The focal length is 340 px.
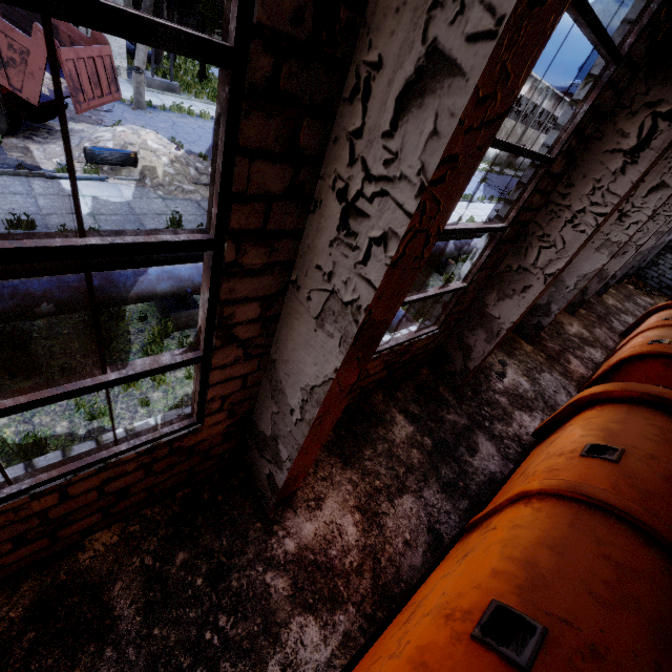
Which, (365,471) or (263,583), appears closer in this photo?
(263,583)

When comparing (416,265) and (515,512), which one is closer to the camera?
(416,265)

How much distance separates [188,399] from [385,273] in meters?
4.76

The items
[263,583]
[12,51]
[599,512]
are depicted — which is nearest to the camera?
[599,512]

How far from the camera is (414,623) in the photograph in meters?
3.16

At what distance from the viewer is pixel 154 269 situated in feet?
19.0

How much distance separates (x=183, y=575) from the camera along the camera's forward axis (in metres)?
3.63

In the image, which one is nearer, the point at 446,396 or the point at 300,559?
the point at 300,559

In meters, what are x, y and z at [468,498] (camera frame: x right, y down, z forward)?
(2.19, 2.68, 5.55)

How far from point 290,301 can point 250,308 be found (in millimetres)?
342

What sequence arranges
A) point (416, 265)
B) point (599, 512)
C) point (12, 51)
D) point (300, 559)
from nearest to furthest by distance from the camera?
1. point (416, 265)
2. point (599, 512)
3. point (300, 559)
4. point (12, 51)

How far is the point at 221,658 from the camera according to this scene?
3.26 metres

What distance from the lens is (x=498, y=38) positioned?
4.41ft

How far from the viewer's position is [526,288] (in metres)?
5.71

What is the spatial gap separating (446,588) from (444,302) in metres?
4.28

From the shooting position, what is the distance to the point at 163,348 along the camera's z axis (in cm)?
589

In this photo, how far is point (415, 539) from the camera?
4.87 m

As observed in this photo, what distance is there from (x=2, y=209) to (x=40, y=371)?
525 cm

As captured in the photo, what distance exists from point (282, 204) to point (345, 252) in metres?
0.53

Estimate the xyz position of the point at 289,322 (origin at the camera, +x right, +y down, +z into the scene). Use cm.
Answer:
(-41, -12, 295)

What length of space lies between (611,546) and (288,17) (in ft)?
15.3

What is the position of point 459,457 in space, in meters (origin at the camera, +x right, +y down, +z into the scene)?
(2.24, 2.20, 6.09)

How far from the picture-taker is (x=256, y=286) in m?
2.59
